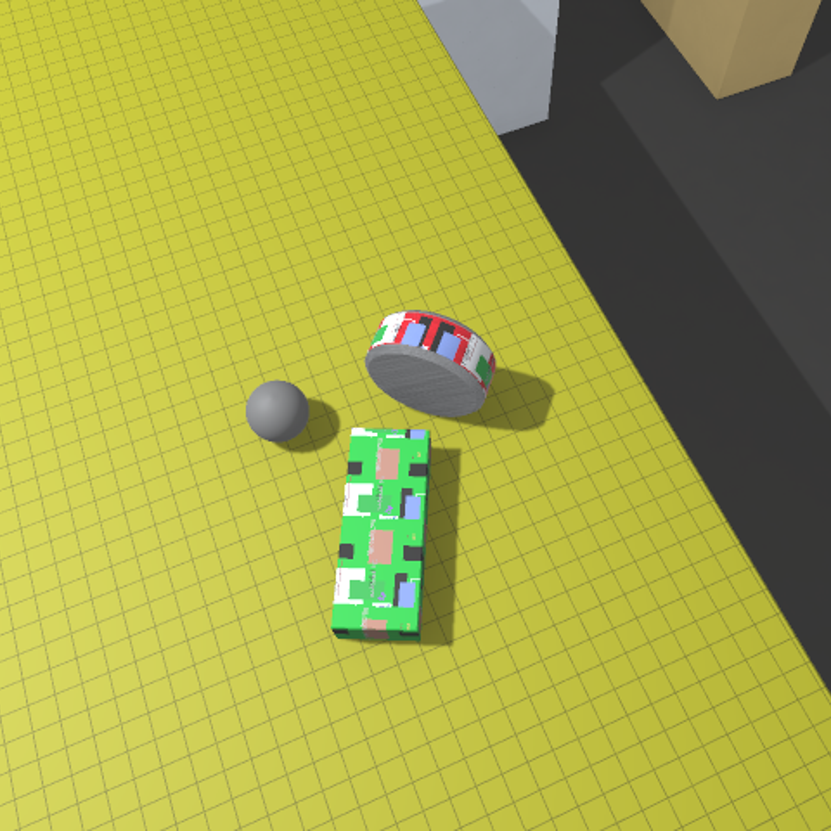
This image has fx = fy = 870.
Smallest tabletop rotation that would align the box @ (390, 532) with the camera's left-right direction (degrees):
87
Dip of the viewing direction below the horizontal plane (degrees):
63
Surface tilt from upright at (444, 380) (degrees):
0
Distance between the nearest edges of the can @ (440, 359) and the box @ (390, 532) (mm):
23
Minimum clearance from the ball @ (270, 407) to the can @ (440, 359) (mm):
46
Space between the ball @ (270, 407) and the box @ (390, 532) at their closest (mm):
34
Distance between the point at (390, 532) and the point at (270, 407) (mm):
117
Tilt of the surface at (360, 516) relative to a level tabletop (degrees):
0
